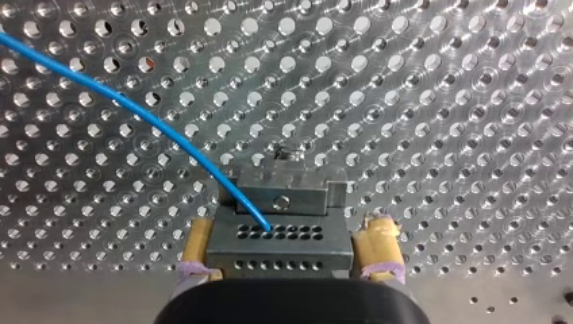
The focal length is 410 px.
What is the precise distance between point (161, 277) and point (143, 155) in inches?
3.86

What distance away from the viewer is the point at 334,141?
0.861 feet

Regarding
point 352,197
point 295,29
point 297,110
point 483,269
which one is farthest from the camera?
point 483,269

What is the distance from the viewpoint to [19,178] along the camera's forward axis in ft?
0.909

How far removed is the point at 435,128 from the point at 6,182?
0.944 feet

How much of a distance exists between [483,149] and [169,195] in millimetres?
211

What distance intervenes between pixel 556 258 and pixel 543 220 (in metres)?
0.039

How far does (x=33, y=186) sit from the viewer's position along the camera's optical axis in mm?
280

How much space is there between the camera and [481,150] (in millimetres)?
263

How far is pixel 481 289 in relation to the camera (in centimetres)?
31.8

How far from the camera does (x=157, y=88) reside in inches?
9.79

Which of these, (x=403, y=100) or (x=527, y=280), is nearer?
(x=403, y=100)

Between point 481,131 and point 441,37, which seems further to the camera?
point 481,131

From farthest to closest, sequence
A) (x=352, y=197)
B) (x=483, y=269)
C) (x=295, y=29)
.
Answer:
1. (x=483, y=269)
2. (x=352, y=197)
3. (x=295, y=29)

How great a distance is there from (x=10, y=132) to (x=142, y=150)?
8.4 cm

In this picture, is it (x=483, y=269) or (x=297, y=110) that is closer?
(x=297, y=110)

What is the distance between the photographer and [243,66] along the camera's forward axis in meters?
0.241

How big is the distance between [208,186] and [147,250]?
69 millimetres

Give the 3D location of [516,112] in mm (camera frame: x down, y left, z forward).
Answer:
(-37, -140, 251)

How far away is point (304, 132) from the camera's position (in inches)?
10.24

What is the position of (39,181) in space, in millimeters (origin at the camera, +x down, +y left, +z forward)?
(6, 169, 278)

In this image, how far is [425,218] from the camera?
0.288 m

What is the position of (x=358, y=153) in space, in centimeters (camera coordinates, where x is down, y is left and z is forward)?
(-1.3, -4.6, 26.6)
